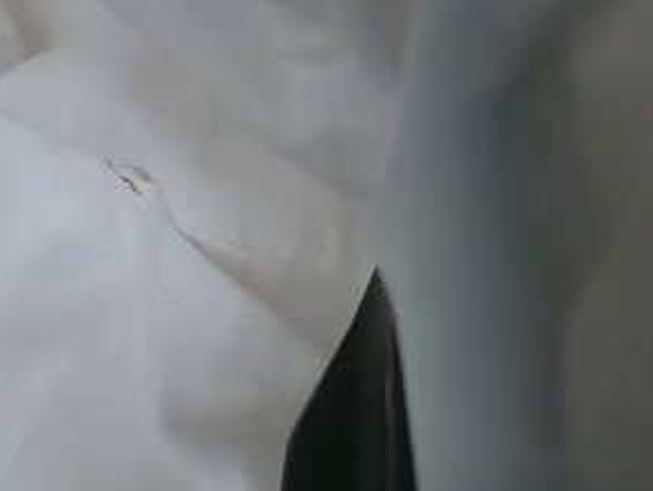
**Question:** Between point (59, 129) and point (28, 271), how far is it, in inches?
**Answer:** 1.3 inches

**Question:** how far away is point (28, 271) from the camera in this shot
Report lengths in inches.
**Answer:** 7.2 inches

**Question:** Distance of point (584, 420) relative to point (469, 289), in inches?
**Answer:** 0.6 inches

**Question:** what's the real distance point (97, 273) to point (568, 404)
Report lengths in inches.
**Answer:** 4.5 inches

